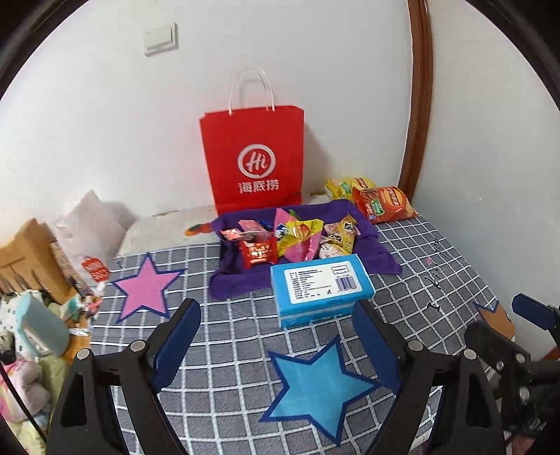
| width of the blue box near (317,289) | 10 centimetres |
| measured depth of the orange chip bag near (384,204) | 52 centimetres |
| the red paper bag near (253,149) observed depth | 44 centimetres |
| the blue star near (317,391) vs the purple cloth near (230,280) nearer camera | The blue star |
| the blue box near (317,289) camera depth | 32 centimetres |
